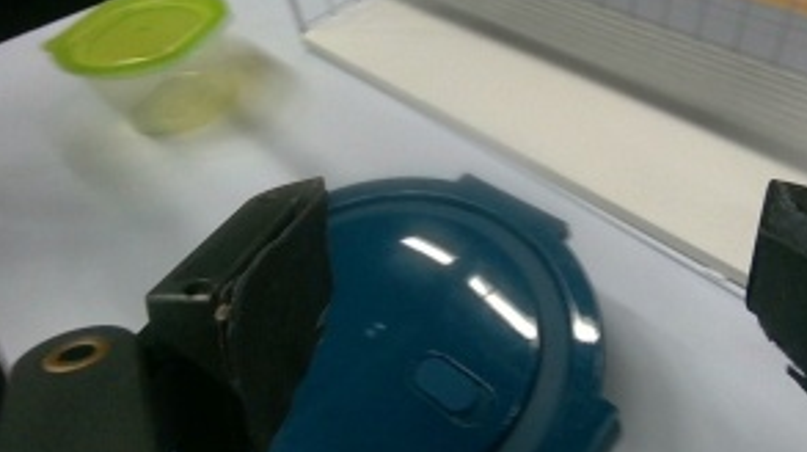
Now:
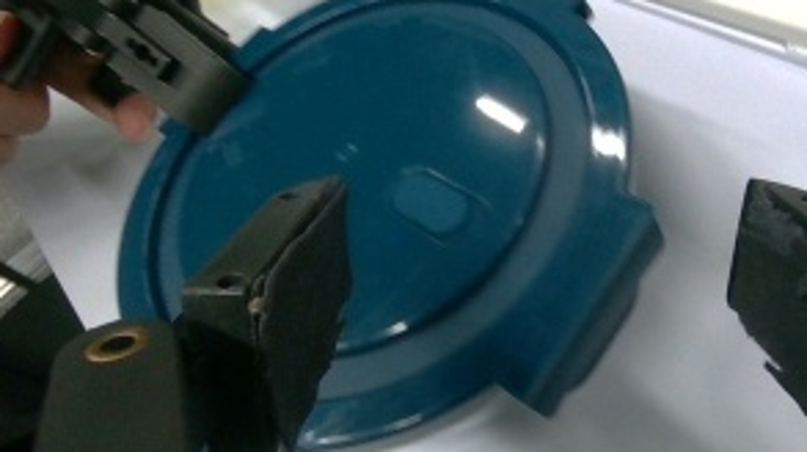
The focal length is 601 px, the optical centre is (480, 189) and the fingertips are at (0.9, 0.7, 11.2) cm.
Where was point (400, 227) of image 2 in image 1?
[419, 401]
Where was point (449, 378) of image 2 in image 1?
out of view
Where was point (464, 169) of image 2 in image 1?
[474, 359]
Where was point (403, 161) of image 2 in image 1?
[424, 344]
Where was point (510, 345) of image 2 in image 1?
out of view
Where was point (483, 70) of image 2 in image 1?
[489, 274]
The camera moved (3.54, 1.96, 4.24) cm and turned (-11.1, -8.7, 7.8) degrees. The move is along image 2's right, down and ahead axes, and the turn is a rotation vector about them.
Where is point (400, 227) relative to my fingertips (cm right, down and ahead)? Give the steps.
Match in image 1: (419, 401)
Lens distortion: small
Without the rotation = (419, 401) rotated by (11.1, 8.7, -7.8) degrees = (531, 277)
Disparity in x = 531 − 400 = 131 px
Pixels from centre = 531 − 480 = 51 px
Depth = (focal length × move right − pixels from centre × move ahead) / disparity = (601 × 3.54 − 51 × 4.24) / 131 = (2127.54 − 216.24) / 131 = 1911.3 / 131 = 14.6 cm
Right of the camera = (x − centre x) × depth / focal length = (400 − 480) × 14.6 / 601 = -1.9 cm
Down from the camera = (y − centre y) × depth / focal length = (227 − 189) × 14.6 / 601 = 0.9 cm
From the fingertips = (right, down, depth) − fingertips = (-1.9, 0.9, 14.6) − (0.9, 0.7, 11.2) = (-2.8, 0.2, 3.4) cm
Would the fingertips close on that exact spot? no
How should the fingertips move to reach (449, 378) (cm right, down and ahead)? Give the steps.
Match in image 1: out of view, so can't triangulate
Depth by eye ≈ 12.4 cm
Right of the camera = (x − centre x) × depth / focal length = (449 − 480) × 12.4 / 601 = -0.6 cm
Down from the camera = (y − centre y) × depth / focal length = (378 − 189) × 12.4 / 601 = 3.9 cm
From the fingertips = (right, down, depth) − fingertips = (-0.6, 3.9, 12.4) − (0.9, 0.7, 11.2) = (-1.5, 3.2, 1.2) cm
Would the fingertips close on that exact spot? no
